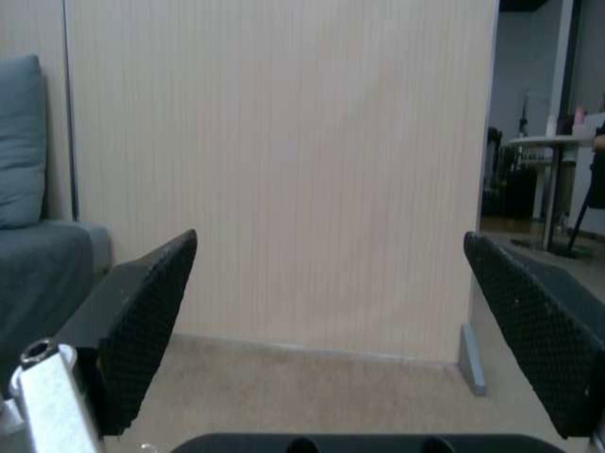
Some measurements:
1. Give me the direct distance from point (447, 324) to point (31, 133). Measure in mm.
About 1383 millimeters
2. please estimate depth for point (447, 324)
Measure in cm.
About 96.9 centimeters
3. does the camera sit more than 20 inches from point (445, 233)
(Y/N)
Y
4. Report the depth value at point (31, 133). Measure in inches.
About 37.3 inches
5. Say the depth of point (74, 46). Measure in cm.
About 96.6 centimeters
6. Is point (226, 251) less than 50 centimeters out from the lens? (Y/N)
N
